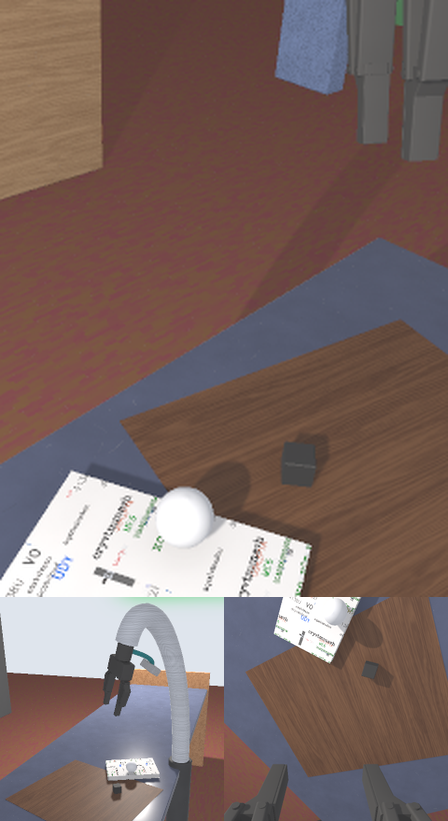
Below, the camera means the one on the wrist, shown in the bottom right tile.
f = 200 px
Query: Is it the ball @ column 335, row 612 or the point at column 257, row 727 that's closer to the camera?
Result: The ball @ column 335, row 612, I think.
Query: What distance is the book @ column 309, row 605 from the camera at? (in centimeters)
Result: Somewhere near 35.4 centimeters.
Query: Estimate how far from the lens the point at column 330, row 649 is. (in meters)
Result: Depth: 0.379 meters.
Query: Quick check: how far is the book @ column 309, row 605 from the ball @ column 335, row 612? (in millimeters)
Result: 69 millimeters or so.
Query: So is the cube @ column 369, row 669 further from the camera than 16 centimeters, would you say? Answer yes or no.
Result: yes
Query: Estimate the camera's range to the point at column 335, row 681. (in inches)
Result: 16.7 inches, roughly.
